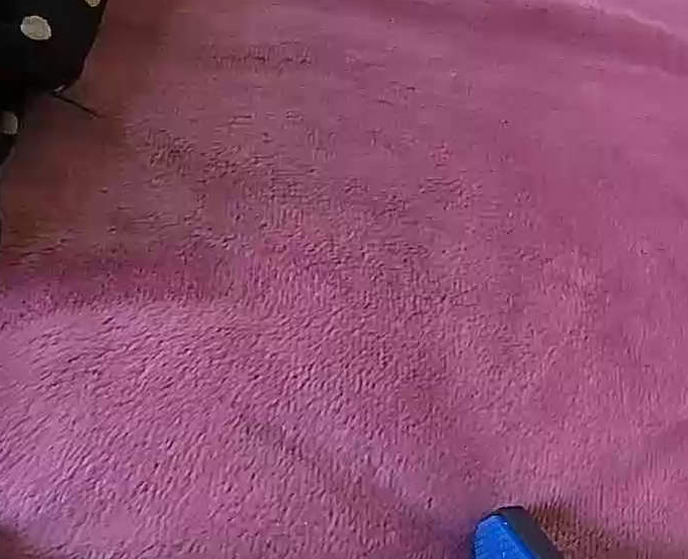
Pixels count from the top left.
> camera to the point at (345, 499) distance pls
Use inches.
4.3 inches.
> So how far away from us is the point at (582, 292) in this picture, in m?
It's about 0.142 metres away.
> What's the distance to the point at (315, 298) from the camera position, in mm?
It's roughly 127 millimetres from the lens.
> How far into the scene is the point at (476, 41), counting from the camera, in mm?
About 175 millimetres.
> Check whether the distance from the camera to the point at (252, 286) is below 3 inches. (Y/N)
N
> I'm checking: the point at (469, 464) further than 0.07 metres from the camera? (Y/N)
Y
